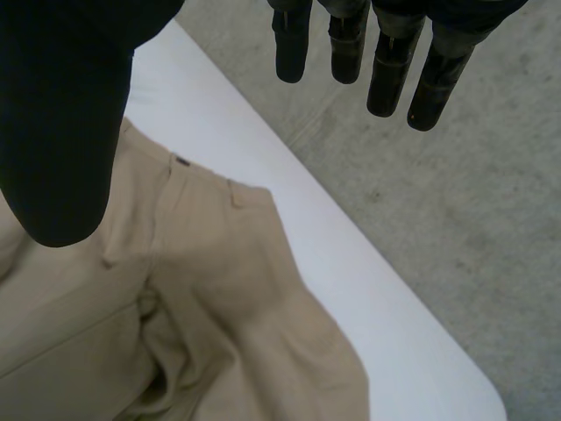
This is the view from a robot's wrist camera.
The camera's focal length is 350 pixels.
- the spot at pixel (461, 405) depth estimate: 521 mm
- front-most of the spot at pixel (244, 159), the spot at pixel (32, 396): the spot at pixel (32, 396)
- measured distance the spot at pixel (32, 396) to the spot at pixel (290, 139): 647 mm
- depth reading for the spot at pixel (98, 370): 240 mm
